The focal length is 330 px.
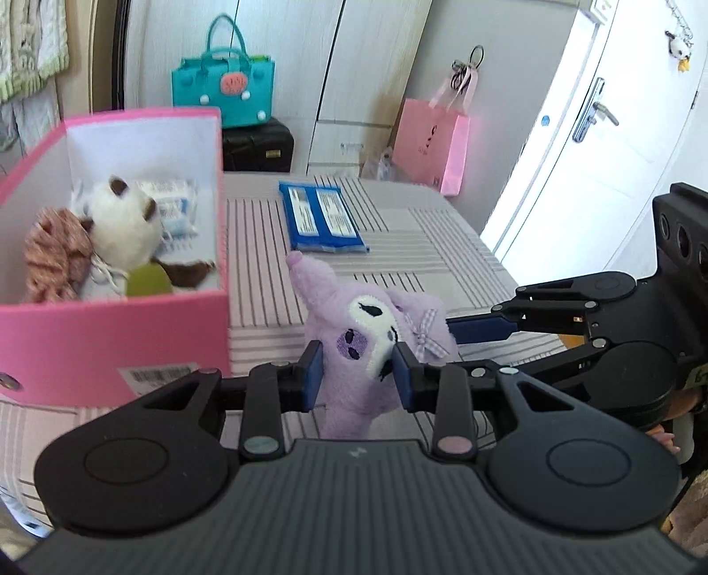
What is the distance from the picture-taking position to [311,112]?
1.110m

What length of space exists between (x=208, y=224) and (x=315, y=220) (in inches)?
4.74

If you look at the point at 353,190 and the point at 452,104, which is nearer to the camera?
the point at 353,190

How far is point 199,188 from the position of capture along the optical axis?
36.2 cm

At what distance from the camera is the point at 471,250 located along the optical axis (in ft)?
1.446

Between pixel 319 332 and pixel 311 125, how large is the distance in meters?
1.153

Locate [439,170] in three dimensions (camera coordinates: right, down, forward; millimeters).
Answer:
(253, -315, 955)

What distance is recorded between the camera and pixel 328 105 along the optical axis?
3.659 feet

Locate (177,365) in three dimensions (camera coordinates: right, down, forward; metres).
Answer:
(-0.098, 0.050, 0.157)

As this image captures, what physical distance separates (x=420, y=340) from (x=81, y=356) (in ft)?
0.617

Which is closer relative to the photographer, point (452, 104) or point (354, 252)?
point (354, 252)

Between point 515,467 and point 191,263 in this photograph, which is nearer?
point 515,467

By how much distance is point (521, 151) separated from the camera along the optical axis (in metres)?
0.752

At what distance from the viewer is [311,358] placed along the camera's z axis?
5.12 inches

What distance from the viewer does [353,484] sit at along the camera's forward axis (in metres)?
0.047

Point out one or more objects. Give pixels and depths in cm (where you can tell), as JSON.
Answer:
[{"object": "floral scrunchie", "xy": [52, 260]}, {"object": "pink paper bag", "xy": [429, 147], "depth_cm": 99.2}, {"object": "white plush", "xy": [124, 224], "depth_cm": 21.9}, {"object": "open pink box", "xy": [110, 336], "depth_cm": 12.4}, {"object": "blue flat pack", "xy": [320, 218], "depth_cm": 37.5}, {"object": "purple plush", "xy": [367, 336], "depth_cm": 15.9}]

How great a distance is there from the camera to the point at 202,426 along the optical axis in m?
0.064

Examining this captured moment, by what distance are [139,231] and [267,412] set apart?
0.773 feet
